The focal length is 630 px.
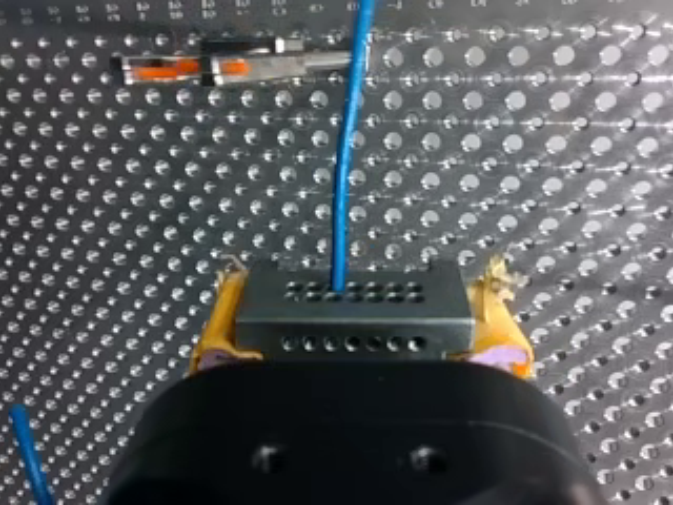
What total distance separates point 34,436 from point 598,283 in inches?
16.59

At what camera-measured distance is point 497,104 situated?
30.5 centimetres

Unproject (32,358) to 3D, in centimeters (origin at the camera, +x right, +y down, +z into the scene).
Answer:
(-21.9, 7.7, 46.4)

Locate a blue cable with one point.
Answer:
(345, 148)

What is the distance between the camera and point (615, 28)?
28.0 cm

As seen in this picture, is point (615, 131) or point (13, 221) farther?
point (13, 221)

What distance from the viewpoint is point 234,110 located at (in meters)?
0.353

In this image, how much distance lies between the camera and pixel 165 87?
36.3 cm

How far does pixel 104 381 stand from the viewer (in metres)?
0.448

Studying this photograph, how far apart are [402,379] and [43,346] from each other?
1.420ft

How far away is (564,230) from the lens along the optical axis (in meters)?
0.311

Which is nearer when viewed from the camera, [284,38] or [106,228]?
[284,38]

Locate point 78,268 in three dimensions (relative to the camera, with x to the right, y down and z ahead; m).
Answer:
(-0.170, 0.011, 0.424)

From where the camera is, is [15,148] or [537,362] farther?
[15,148]

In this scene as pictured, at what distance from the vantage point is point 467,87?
30.8 cm

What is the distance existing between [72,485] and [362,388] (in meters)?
0.485

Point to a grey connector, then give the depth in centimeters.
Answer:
(350,320), 11.1 centimeters

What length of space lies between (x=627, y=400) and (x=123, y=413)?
0.329m

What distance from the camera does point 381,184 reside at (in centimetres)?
33.6
